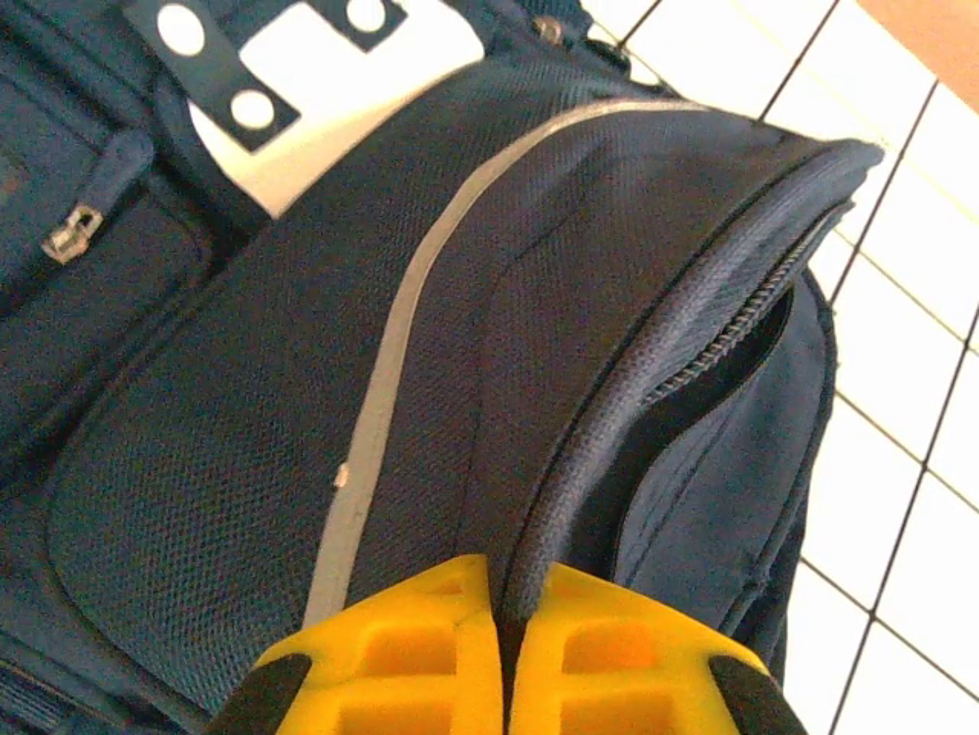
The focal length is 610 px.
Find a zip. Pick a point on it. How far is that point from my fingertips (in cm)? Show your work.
Where the fingertips would meet: pixel (495, 591), depth ≈ 9.4 cm
Zip: pixel (124, 161), depth ≈ 19.0 cm
Ahead = object depth - fingertip depth = 19.0 - 9.4 = 9.6 cm
Right of the fingertips ≈ -11.6 cm
Down from the fingertips ≈ -10.0 cm
Distance = sqrt(ahead^2 + right^2 + down^2) = sqrt(9.6^2 + (-11.6)^2 + (-10.0)^2) = 18.1 cm
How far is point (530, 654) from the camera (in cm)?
6.4
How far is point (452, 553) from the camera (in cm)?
10.7
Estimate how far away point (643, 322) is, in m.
0.075
